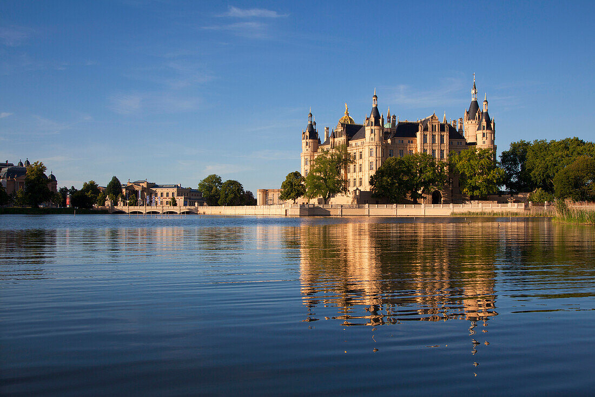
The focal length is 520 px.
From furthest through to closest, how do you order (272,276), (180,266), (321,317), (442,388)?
(180,266), (272,276), (321,317), (442,388)

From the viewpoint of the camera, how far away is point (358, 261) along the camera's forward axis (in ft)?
50.2

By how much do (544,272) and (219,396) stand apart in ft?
35.1

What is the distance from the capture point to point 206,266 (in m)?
14.4

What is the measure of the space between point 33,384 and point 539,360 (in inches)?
200

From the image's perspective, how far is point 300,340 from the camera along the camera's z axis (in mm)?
6332

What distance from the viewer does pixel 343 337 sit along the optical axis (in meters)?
6.47

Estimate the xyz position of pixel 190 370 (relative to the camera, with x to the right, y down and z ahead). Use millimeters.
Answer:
(-1079, 1733, 5285)

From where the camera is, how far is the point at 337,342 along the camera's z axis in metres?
6.22

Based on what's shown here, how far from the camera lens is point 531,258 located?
54.0ft

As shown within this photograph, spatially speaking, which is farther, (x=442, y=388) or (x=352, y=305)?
(x=352, y=305)

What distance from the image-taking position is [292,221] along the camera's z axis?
69125mm

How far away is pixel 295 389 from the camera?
480 centimetres

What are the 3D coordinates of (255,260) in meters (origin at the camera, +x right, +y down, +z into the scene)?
(-1.29, 1.91, 16.05)

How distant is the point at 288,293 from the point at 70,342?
169 inches

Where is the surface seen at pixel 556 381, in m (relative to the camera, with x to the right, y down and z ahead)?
(2.47, 1.74, 4.98)

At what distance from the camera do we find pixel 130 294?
9625mm

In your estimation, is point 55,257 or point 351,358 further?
point 55,257

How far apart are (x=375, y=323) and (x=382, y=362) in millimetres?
1748

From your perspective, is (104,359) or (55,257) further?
(55,257)

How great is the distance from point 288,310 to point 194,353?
254cm

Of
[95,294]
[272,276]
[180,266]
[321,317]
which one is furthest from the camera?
[180,266]

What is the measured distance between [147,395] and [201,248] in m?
17.0
